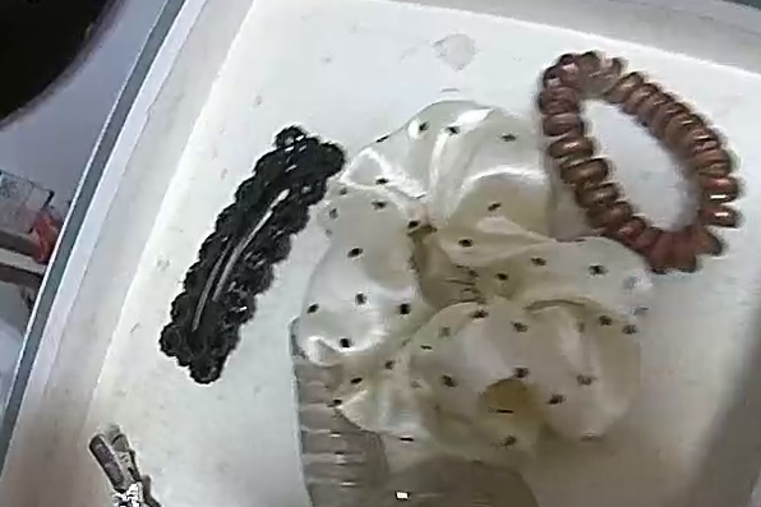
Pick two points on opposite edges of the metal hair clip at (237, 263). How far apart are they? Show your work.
Real size ≈ 7.9 cm
Edge pixels: (180, 362), (312, 136)
Apparent size = sqrt((312 - 180)^2 + (362 - 136)^2) = 262 px
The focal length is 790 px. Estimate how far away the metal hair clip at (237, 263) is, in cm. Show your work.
Depth = focal length * real size / apparent size = 790 * 7.9 / 262 = 23.8 cm
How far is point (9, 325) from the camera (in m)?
0.86
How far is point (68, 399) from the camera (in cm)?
24.9
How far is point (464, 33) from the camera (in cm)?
21.9
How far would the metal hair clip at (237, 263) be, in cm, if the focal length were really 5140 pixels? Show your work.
Depth = focal length * real size / apparent size = 5140 * 7.9 / 262 = 155.0 cm
